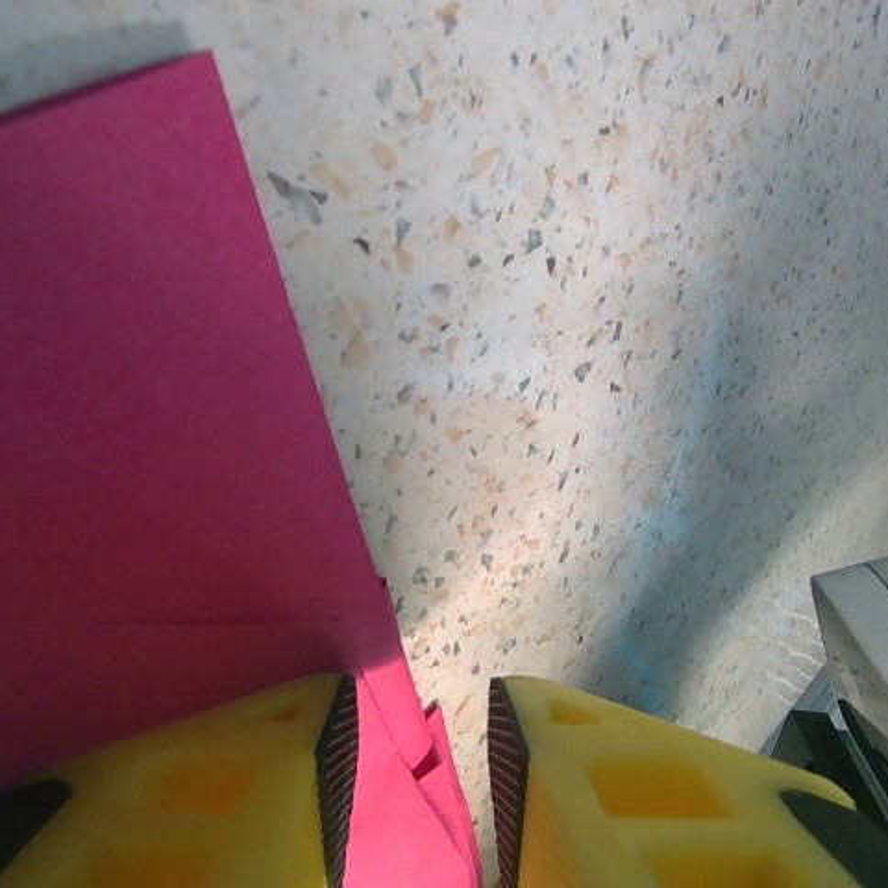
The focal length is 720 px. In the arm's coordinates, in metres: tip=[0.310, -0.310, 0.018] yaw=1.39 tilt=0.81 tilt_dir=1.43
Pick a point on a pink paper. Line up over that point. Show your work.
Pink paper: pixel (86, 472)
Where the gripper would land: (387, 682)
Offset right in the picture: about -0.032 m
Offset up in the picture: about 0.044 m
Picture right, in the arm's axes = (cos(yaw), sin(yaw)) = (cos(1.39), sin(1.39)) = (0.180, 0.984)
Picture up, in the arm's axes = (-sin(yaw), cos(yaw)) = (-0.984, 0.180)
Move = offset right * picture right + offset up * picture up = -0.032 * (0.180, 0.984) + 0.044 * (-0.984, 0.180) = (-0.049, -0.024) m
Goal = tip + move = (0.310, -0.310) + (-0.049, -0.024) = (0.261, -0.334) m
Length of the move = sqrt((-0.049)^2 + (-0.024)^2) = 0.055 m
Lined up already (within 0.02 m)? 0.055 >= 0.02, so no
